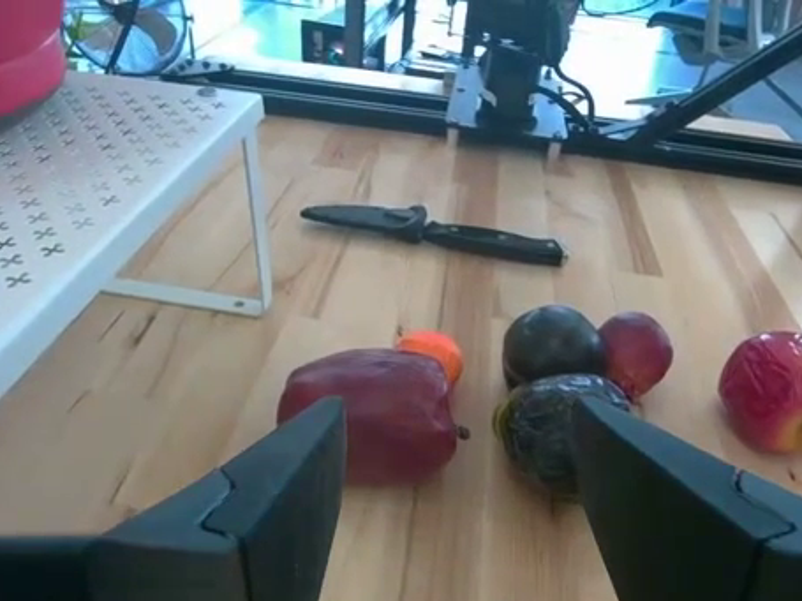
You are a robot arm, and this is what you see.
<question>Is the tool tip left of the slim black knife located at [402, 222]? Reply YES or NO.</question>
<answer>NO</answer>
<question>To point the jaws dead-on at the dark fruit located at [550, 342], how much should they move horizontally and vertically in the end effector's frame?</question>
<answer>The sideways and vertical offset from the gripper's axis to the dark fruit located at [550, 342] is 6.0 cm right and 5.7 cm down.</answer>
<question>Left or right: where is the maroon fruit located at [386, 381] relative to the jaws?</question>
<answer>Hmm, left.</answer>
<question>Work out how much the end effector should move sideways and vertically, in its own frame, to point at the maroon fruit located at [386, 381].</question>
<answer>The gripper should go 2.4 cm left and 5.8 cm down.</answer>
